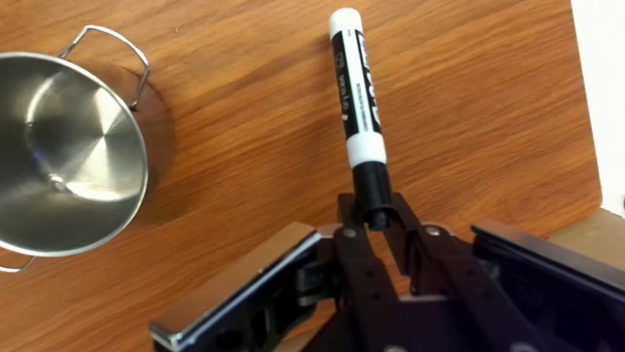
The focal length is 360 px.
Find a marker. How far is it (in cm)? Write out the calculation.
Location: (357, 96)
Endpoints: (342, 122), (378, 116)
Apparent size = √((378 − 342)² + (122 − 116)²) = 36 px
Actual size ≈ 1.7 cm
Depth = focal length × actual size ÷ apparent size = 360 × 1.7 ÷ 36 = 17.0 cm
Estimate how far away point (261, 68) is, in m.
0.234
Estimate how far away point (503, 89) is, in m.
0.253
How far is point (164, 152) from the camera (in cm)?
21.5
